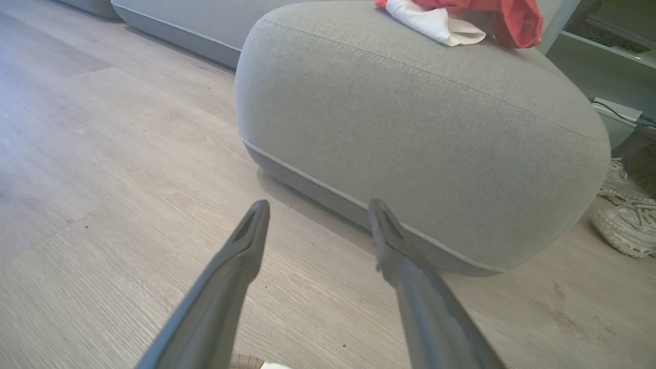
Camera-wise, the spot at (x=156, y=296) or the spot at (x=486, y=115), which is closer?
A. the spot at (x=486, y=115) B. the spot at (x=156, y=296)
A.
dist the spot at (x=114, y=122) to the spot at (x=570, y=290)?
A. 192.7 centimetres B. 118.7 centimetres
B.
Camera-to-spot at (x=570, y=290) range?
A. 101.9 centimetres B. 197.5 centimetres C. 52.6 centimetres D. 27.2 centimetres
C.
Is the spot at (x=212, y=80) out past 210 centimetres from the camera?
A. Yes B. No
B.
